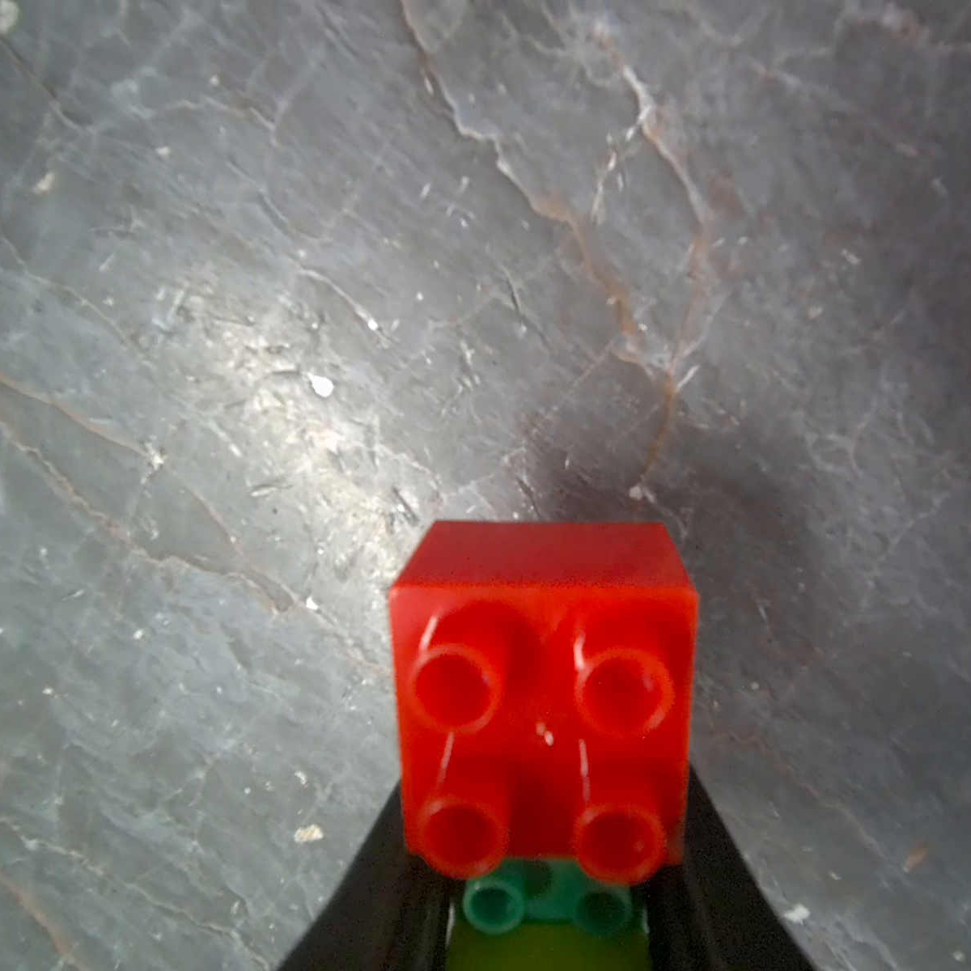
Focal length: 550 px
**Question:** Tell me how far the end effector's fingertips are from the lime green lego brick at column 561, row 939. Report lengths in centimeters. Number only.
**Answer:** 2.7

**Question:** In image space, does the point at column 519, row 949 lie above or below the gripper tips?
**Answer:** below

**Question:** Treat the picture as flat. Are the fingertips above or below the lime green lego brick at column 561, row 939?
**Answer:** above

